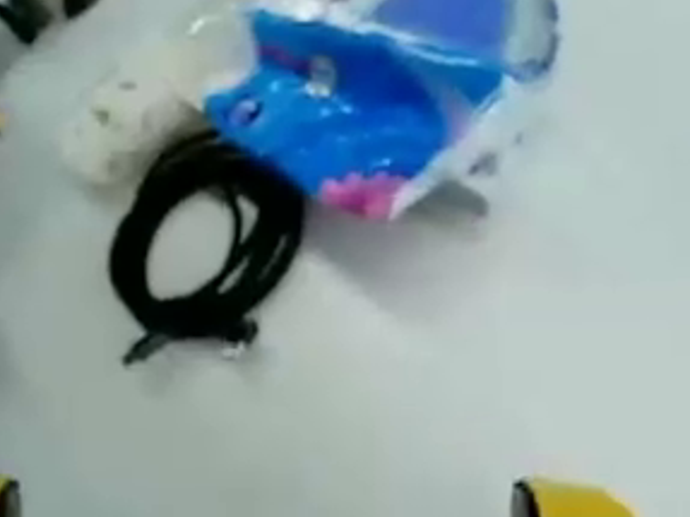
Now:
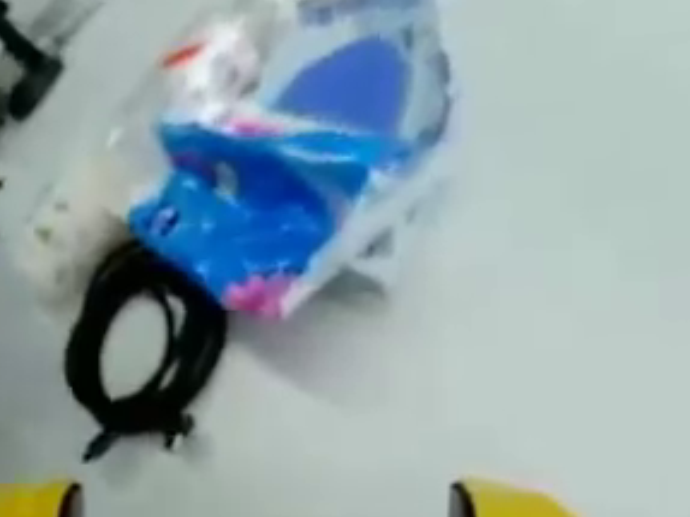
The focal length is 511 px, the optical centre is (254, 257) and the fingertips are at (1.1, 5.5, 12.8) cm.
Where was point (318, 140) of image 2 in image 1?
[427, 48]
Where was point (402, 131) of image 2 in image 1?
[508, 57]
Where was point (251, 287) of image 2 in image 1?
[350, 185]
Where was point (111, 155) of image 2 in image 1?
[190, 41]
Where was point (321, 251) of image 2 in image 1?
[437, 154]
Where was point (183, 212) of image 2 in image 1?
[268, 105]
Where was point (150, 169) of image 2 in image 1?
[232, 59]
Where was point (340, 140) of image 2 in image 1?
[449, 52]
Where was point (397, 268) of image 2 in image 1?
[498, 191]
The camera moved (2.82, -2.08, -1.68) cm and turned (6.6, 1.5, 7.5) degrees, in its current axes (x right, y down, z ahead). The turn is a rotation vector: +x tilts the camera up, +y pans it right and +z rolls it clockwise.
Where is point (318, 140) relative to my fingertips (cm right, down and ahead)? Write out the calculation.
Same point in image 1: (427, 48)
Lens distortion: too large to triangulate
Depth by eye ≈ 20.3 cm
Right of the camera ≈ 2.6 cm
Down from the camera ≈ -4.8 cm
Offset = (right, down, depth) - fingertips = (2.6, -4.8, 20.3) - (1.1, 5.5, 12.8) = (1.5, -10.3, 7.5) cm
Between the fingers? no
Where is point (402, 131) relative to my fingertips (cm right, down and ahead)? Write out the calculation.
Same point in image 1: (508, 57)
Lens distortion: too large to triangulate
Depth by eye ≈ 23.5 cm
Right of the camera ≈ 7.2 cm
Down from the camera ≈ -6.1 cm
Offset = (right, down, depth) - fingertips = (7.2, -6.1, 23.5) - (1.1, 5.5, 12.8) = (6.1, -11.6, 10.7) cm
Between the fingers? no
